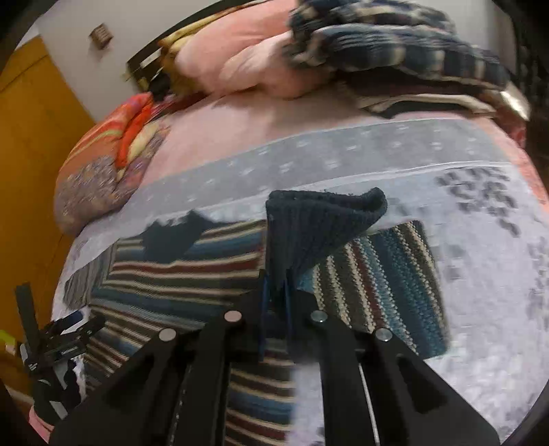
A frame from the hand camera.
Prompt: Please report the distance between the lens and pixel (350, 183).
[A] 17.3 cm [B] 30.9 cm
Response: [B] 30.9 cm

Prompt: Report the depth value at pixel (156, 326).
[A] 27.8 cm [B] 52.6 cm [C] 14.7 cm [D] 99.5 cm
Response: [A] 27.8 cm

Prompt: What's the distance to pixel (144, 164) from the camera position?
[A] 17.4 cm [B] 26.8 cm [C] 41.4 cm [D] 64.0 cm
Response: [D] 64.0 cm

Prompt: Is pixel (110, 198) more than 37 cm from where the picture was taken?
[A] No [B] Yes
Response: [B] Yes

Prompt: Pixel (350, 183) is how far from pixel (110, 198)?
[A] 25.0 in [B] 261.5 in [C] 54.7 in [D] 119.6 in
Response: [A] 25.0 in

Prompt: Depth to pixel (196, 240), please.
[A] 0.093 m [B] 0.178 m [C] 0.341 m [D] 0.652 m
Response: [C] 0.341 m

